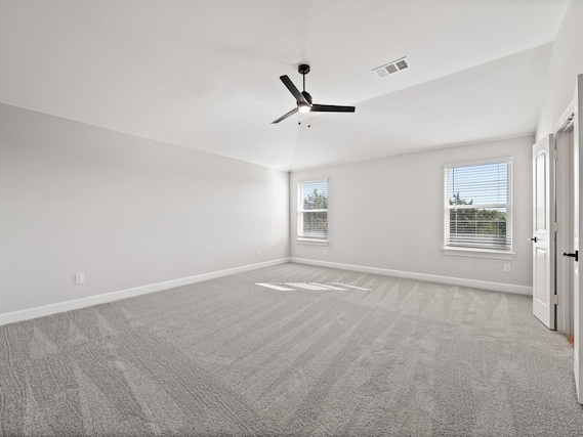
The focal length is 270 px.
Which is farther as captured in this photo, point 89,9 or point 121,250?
point 121,250

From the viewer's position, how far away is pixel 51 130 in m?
3.36

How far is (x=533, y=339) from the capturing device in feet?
8.73

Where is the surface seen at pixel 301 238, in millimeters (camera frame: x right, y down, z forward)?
(266, 543, 7048)

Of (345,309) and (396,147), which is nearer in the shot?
(345,309)

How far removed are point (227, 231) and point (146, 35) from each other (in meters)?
3.64

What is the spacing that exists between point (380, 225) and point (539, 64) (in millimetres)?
3329

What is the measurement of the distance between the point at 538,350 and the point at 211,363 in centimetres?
291

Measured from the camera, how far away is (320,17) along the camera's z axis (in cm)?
241

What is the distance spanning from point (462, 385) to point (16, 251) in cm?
469

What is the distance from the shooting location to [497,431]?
4.95 ft

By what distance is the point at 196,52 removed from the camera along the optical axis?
294 cm

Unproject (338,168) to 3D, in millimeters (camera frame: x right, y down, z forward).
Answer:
(1113, -1192, 6321)

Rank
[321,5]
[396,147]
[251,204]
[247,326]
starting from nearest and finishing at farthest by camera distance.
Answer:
1. [321,5]
2. [247,326]
3. [396,147]
4. [251,204]

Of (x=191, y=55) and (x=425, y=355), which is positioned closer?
(x=425, y=355)

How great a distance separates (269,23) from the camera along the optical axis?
2.47 m

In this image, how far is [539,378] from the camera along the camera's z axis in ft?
6.61

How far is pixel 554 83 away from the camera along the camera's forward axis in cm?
291

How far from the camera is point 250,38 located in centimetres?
268

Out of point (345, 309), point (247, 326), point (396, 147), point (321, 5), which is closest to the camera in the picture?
point (321, 5)

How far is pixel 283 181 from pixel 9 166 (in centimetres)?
508

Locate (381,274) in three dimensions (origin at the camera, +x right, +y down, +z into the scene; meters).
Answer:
(1.88, 1.18, 5.59)

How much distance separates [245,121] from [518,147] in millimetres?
4474
